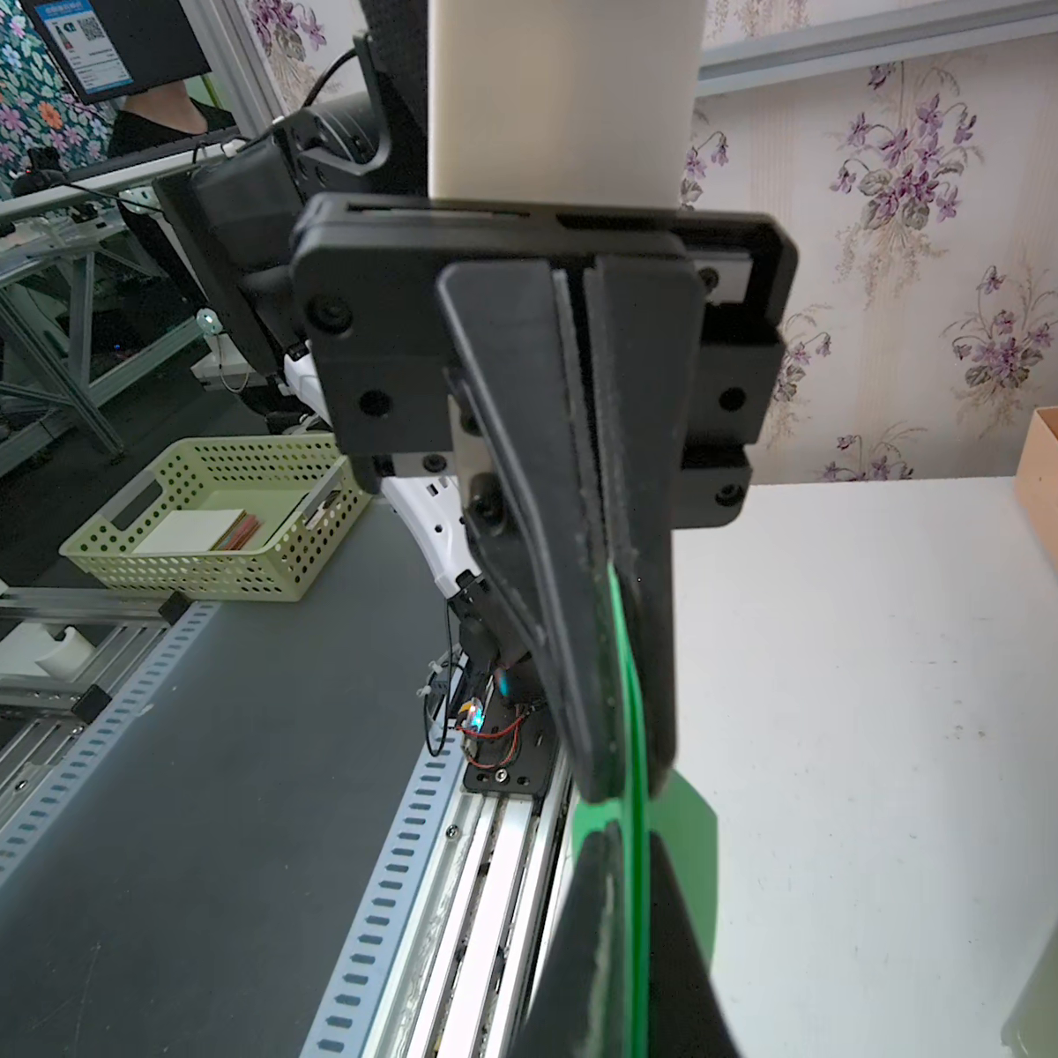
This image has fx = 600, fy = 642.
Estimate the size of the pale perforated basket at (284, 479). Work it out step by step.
Actual span ≈ 31.3 cm
Edges: (93, 517), (357, 517)
Apparent span = 357 - 93 = 264 px
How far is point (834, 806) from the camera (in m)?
0.428
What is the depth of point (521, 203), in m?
0.119
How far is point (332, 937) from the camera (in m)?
0.417
